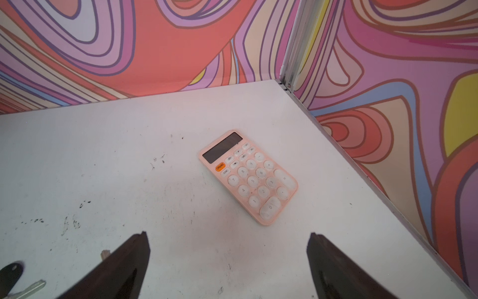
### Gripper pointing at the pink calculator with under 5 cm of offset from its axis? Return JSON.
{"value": false}

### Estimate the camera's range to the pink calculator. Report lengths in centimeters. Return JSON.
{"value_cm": 24.9}

